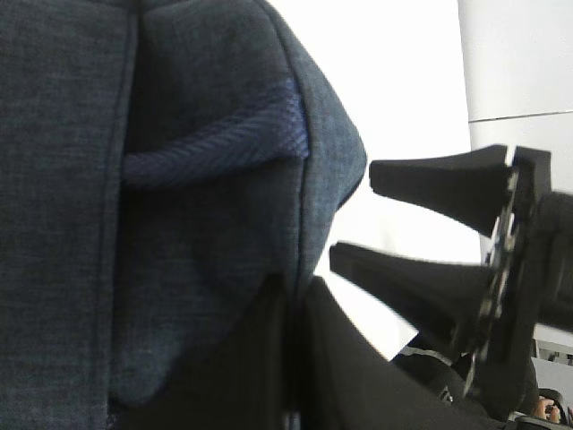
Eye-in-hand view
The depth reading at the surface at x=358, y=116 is 52.0cm.
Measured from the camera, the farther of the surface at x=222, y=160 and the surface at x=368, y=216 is the surface at x=368, y=216.
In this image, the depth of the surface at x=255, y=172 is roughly 11.4cm.
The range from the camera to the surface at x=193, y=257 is 12.3cm.
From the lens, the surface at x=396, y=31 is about 58.5cm away.
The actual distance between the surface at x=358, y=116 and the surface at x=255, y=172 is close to 42.7cm.
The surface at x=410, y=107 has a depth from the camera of 61.2cm.
